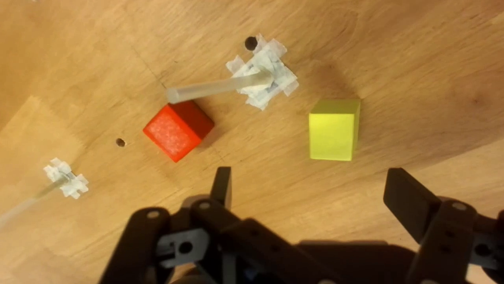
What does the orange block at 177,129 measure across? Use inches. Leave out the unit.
1.7
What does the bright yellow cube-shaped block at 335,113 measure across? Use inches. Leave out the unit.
1.2
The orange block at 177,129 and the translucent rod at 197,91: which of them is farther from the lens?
orange block
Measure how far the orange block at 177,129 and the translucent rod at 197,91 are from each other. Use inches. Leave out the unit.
3.4
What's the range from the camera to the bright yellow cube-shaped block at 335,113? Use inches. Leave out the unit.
7.2
